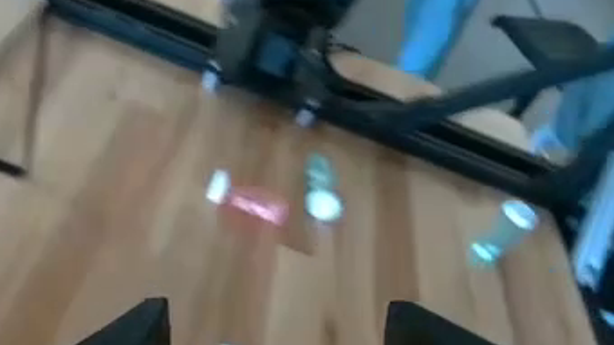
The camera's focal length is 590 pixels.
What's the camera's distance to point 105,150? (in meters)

I'd estimate 0.481 m.

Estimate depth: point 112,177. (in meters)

Estimated at 0.462 m.

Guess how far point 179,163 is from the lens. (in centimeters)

About 50.6 cm from the camera.

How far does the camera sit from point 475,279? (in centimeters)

Somewhere near 55.7 cm.

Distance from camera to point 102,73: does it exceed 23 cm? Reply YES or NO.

YES

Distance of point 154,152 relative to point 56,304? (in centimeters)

It comes to 17.9 cm.

